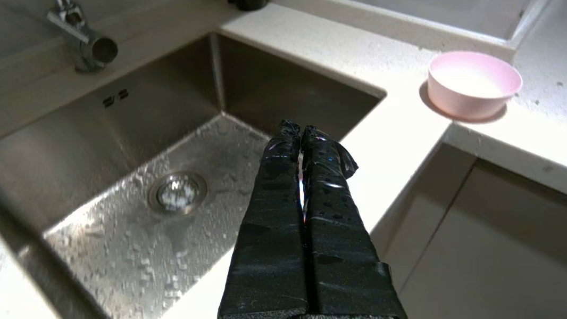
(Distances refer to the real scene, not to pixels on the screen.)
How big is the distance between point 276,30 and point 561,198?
0.535m

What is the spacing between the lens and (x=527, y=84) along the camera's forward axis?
55.4cm

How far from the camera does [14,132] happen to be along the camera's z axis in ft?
1.623

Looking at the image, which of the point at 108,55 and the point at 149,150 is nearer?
the point at 108,55

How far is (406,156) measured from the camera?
17.46 inches

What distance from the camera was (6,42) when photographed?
0.528 metres

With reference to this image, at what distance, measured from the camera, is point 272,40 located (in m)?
0.664

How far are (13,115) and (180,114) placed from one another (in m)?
0.293

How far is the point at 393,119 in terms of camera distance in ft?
1.626

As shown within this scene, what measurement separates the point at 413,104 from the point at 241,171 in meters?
0.356

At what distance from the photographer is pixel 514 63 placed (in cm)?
59.8

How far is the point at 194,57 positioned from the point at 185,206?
0.973 feet

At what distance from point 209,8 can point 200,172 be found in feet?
1.179

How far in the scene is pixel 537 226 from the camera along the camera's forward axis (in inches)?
19.91

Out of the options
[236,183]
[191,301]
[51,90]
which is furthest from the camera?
[236,183]

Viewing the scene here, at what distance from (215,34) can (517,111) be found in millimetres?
539

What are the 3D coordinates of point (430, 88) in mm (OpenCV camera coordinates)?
(209, -102, 507)

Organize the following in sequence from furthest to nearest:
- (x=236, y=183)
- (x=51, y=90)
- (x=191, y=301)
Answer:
(x=236, y=183) > (x=51, y=90) > (x=191, y=301)

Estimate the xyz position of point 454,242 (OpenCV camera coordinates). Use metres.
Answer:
(0.301, 0.147, 0.624)

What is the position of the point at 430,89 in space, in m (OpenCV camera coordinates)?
(0.210, -0.100, 0.508)

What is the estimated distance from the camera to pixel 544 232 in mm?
504

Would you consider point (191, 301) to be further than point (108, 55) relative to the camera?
No

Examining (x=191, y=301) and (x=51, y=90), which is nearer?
(x=191, y=301)
